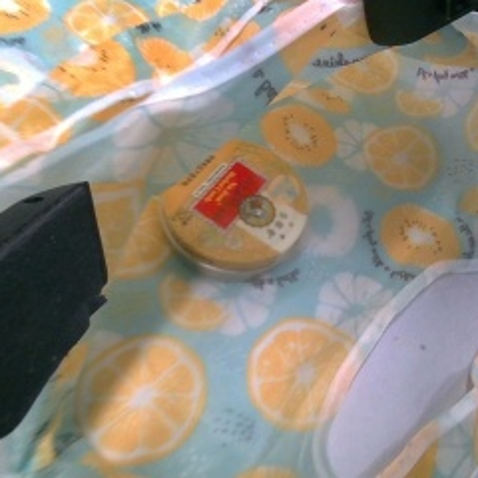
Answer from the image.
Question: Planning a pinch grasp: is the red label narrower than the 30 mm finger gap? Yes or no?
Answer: Yes.

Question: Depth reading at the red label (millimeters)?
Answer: 203

